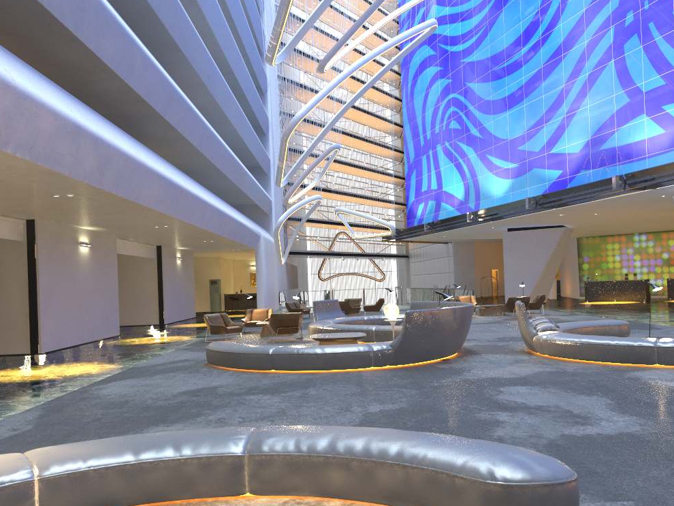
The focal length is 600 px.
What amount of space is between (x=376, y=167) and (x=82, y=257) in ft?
132

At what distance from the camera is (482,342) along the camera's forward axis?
13988 millimetres

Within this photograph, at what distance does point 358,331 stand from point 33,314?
824cm

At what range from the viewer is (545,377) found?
8.81m

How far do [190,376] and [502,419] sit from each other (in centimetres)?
585

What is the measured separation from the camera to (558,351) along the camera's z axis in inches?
416

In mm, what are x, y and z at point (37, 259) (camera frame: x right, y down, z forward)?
(-7620, 158, 15318)

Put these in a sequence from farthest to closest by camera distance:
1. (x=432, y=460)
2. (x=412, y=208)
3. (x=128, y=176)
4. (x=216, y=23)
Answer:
(x=412, y=208)
(x=216, y=23)
(x=128, y=176)
(x=432, y=460)

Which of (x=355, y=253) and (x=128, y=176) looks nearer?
(x=128, y=176)

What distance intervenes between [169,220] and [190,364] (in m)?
6.28

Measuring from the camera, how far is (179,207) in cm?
1644

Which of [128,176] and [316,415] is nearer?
[316,415]

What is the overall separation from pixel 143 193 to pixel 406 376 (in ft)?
24.9

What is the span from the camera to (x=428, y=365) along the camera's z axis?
1053cm

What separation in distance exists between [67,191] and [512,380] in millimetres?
8697

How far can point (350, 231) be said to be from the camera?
39995 mm

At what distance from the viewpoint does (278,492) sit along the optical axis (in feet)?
13.5

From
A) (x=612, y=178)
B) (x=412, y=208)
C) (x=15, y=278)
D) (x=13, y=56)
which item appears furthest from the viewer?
(x=412, y=208)

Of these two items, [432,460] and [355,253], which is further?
[355,253]

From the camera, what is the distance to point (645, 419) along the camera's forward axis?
6.10m

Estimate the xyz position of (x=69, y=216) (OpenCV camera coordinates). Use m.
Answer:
(-6.78, -0.91, 15.31)

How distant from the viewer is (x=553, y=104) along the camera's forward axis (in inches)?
1026

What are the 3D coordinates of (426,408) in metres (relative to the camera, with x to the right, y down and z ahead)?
(1.05, 1.82, 7.01)
